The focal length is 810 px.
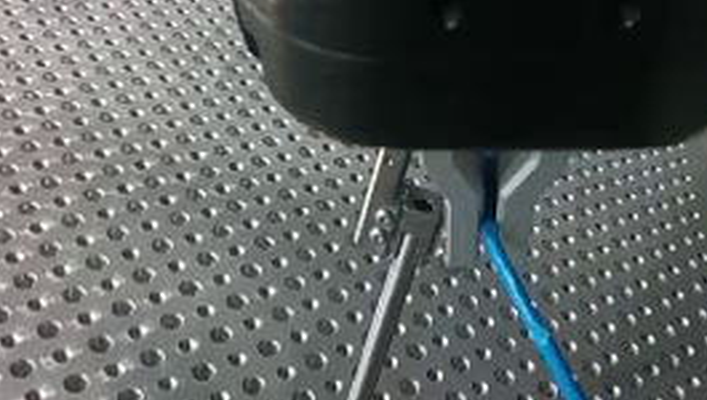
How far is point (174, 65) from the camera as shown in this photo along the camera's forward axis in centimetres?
48.7

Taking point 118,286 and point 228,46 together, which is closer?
point 118,286

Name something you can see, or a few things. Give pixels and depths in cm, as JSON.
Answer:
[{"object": "upright post", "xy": [377, 337], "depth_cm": 25.7}]

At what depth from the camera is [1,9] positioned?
49.5 cm

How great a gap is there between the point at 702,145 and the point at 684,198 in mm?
79

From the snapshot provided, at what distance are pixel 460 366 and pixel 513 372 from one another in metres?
0.023

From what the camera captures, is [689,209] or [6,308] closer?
[6,308]

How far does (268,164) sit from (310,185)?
0.026 m

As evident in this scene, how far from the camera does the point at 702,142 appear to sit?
552 mm

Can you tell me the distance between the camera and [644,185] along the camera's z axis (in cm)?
49.1

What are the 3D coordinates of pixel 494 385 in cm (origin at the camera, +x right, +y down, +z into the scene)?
(6.0, 7.9, 34.2)

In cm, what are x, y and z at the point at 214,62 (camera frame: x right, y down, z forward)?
(-8.3, -8.3, 50.0)

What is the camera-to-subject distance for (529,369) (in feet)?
1.171

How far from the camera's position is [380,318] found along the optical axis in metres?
0.252

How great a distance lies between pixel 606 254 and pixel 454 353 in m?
0.126

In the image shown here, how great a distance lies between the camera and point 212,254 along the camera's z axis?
0.372 metres

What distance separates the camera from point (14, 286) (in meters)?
0.336

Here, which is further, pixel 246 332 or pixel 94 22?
pixel 94 22
